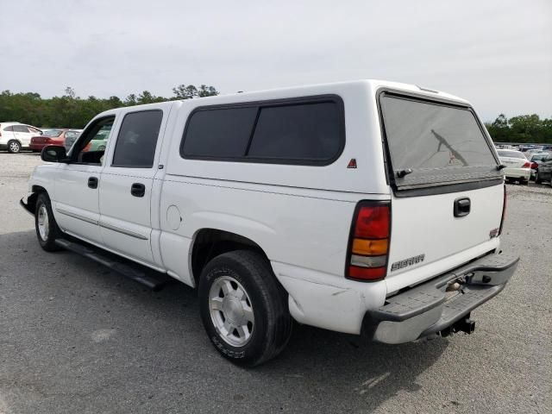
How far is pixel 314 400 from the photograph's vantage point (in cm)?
256

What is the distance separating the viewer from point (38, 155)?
2150 cm

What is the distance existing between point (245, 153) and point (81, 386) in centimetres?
189

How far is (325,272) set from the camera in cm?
238

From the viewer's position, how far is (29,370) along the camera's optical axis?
9.25ft

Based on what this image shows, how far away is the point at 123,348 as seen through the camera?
10.3ft

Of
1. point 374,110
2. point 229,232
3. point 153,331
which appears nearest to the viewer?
point 374,110

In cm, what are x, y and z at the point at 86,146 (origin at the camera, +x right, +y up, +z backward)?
(-227, 73, -487)

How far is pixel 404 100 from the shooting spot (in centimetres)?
267

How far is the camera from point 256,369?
289cm

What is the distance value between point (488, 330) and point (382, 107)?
92.0 inches

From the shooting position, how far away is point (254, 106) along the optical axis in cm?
292

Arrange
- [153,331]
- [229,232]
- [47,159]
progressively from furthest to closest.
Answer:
[47,159]
[153,331]
[229,232]

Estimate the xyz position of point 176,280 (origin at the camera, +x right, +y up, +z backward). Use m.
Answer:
(-0.91, -0.67, -3.71)

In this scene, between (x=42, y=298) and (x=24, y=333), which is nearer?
(x=24, y=333)

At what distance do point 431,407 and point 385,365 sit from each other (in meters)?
0.50

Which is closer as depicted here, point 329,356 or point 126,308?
point 329,356

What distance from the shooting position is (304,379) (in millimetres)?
2787

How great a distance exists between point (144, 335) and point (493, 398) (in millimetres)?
2603

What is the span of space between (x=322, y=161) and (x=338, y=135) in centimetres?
18

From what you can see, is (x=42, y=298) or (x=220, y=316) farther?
(x=42, y=298)

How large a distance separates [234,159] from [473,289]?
1.98 meters

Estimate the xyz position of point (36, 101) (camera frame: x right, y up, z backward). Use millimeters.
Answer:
(-35933, 15862, -60875)
